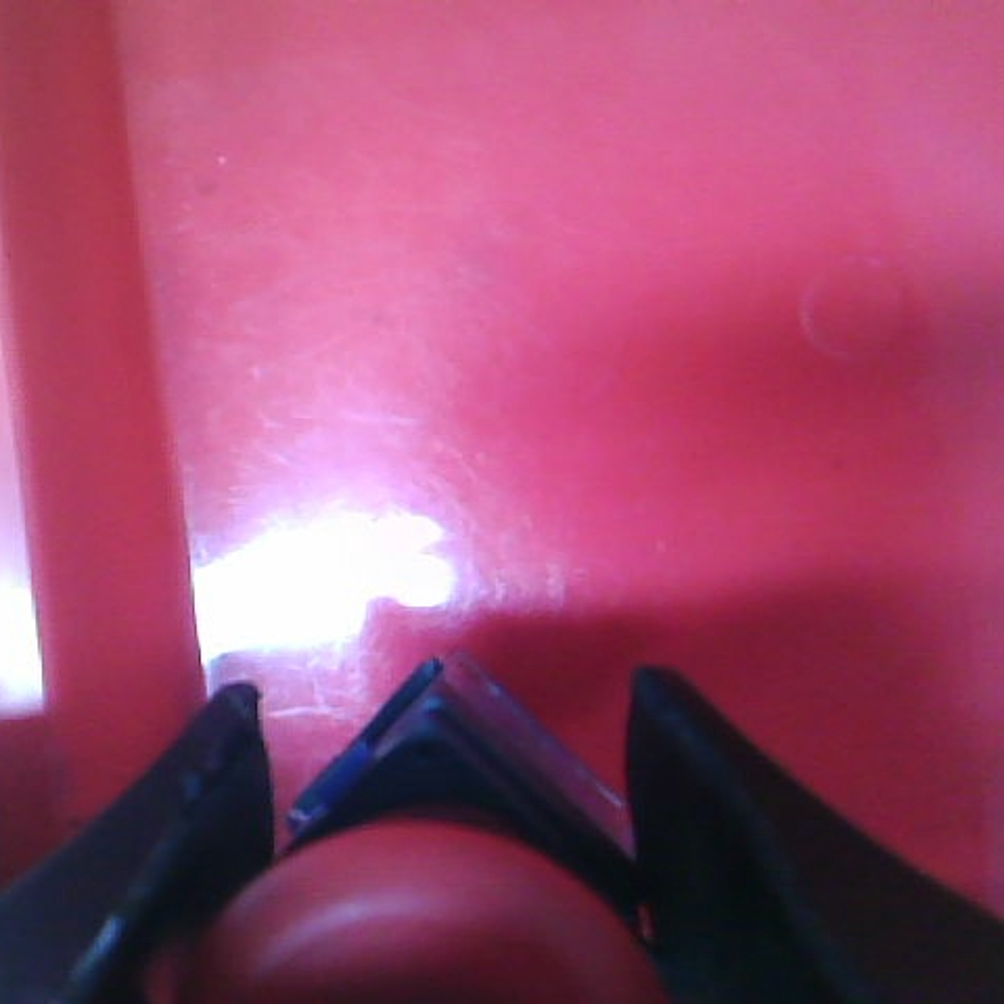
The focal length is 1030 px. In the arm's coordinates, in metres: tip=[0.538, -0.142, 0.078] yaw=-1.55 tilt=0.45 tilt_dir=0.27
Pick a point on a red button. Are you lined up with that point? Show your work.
Red button: at (415, 917)
Going straight down, the gripper lands at: (465, 760)
Error right in the image ≈ -0.001 m
Error up in the image ≈ -0.007 m
Image right, in the arm's axes = (cos(yaw), sin(yaw)) = (cos(-1.55), sin(-1.55)) = (0.021, -1.000)
Image up, in the arm's axes = (-sin(yaw), cos(yaw)) = (1.000, 0.021)
Move = error right * image right + error up * image up = -0.001 * (0.021, -1.000) + (-0.007) * (1.000, 0.021) = (-0.007, 0.001) m
Goal = tip + move = (0.538, -0.142) + (-0.007, 0.001) = (0.531, -0.141) m
Length of the move = sqrt((-0.007)^2 + 0.001^2) = 0.007 m
Lined up (within 0.02 m)? 0.007 < 0.02, so yes
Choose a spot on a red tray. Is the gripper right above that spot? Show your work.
Red tray: at (615, 316)
Going straight down, the gripper lands at: (465, 760)
Error right in the image ≈ 0.021 m
Error up in the image ≈ 0.061 m
Image right, in the arm's axes = (cos(yaw), sin(yaw)) = (cos(-1.55), sin(-1.55)) = (0.021, -1.000)
Image up, in the arm's axes = (-sin(yaw), cos(yaw)) = (1.000, 0.021)
Move = error right * image right + error up * image up = 0.021 * (0.021, -1.000) + 0.061 * (1.000, 0.021) = (0.061, -0.020) m
Goal = tip + move = (0.538, -0.142) + (0.061, -0.020) = (0.599, -0.162) m
Length of the move = sqrt(0.061^2 + (-0.020)^2) = 0.064 m
Lined up (within 0.02 m)? 0.064 >= 0.02, so no
